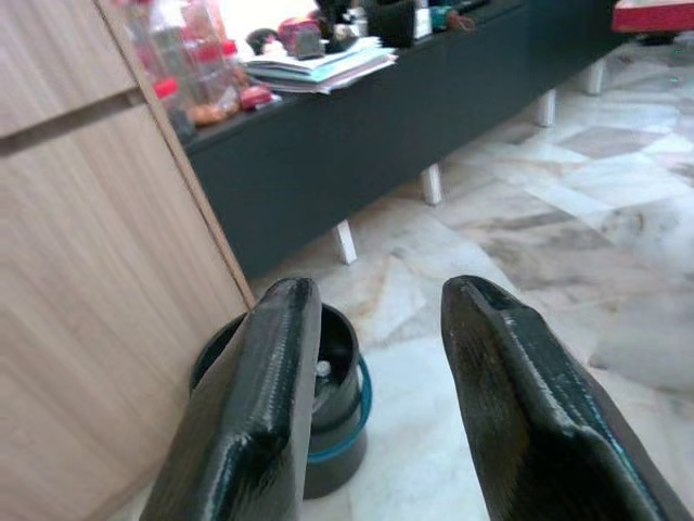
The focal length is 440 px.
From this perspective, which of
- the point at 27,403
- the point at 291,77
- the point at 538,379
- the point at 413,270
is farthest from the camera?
the point at 413,270

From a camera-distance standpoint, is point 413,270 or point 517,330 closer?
point 517,330

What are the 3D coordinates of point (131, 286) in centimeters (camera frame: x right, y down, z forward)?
(-33.1, 4.0, 66.2)

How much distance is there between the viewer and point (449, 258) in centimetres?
122.4

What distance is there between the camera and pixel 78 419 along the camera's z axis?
0.68 metres

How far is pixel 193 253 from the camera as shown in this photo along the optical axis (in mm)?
710

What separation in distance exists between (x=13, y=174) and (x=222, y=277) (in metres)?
0.33

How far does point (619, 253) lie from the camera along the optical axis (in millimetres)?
1109

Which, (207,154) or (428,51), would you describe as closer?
(207,154)

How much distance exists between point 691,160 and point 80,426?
68.52 inches

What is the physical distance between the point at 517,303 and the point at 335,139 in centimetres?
95.2

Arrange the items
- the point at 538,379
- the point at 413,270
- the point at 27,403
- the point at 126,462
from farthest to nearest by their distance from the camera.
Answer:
the point at 413,270, the point at 126,462, the point at 27,403, the point at 538,379

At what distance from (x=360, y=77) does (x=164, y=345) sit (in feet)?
2.25

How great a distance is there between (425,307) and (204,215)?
61.3 cm

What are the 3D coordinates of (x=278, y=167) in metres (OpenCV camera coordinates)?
(-0.151, -0.195, 0.925)

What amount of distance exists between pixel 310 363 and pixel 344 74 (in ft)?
3.02

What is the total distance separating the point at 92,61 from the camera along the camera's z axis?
0.53 metres

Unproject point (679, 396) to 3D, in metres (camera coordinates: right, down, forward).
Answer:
(0.632, 0.261, 0.825)

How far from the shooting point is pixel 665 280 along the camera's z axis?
101.2 centimetres

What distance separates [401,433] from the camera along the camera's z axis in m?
0.85

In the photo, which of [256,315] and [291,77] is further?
[291,77]

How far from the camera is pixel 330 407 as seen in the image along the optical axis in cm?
65.8

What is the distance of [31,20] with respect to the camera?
1.575 feet
